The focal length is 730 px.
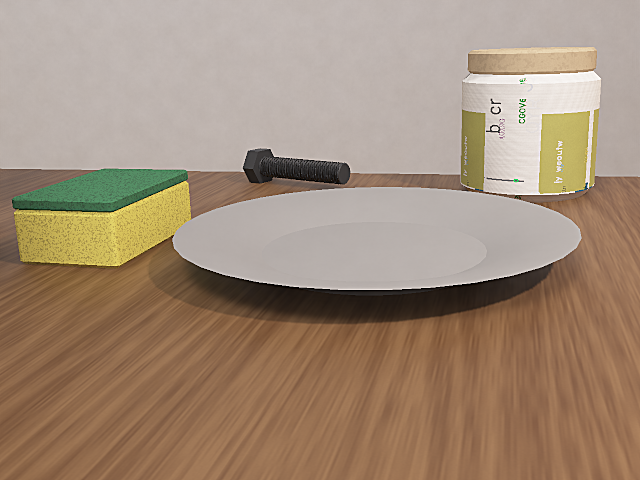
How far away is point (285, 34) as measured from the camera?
2.95 m

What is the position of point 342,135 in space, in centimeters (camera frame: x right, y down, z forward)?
(9.4, -43.7, 307.5)

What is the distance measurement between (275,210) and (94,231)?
10.7 centimetres

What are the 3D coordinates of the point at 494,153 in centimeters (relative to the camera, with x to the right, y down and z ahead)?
(11.2, -5.5, 47.0)

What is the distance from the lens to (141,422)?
21.2 centimetres

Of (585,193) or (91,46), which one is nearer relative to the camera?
(585,193)

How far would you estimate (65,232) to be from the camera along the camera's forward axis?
0.36 metres

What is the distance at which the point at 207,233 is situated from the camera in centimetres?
36.9

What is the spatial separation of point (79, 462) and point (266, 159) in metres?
0.39

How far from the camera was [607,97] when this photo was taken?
312.4cm

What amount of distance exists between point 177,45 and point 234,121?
37.2 centimetres

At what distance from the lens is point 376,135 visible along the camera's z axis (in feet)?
10.12

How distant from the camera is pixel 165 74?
2.95 metres

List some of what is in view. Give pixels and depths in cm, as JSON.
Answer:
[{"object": "plate", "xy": [376, 239], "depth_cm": 38.3}, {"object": "sponge", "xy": [101, 217], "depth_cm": 35.3}]

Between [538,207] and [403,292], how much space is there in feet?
0.40

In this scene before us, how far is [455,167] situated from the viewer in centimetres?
314.9

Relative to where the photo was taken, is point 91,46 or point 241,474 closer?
point 241,474

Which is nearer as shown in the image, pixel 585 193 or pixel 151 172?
pixel 151 172
